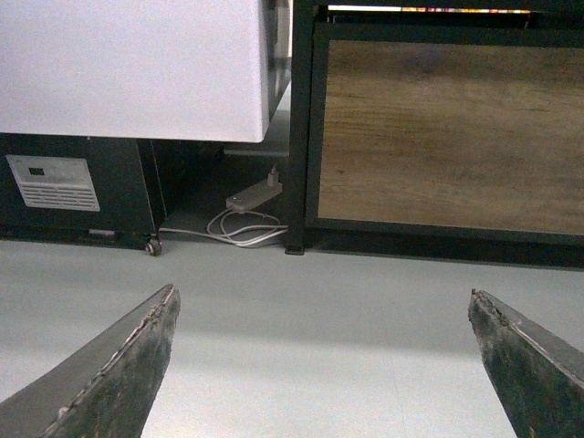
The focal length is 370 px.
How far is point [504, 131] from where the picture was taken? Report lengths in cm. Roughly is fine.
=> approximately 81 cm
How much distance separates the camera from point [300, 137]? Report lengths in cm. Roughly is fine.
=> approximately 85 cm
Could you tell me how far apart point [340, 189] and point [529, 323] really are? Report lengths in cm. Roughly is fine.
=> approximately 84 cm
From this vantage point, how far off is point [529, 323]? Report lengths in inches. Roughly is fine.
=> approximately 3 in
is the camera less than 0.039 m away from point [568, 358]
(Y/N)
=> N
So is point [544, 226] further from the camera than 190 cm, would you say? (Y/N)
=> N
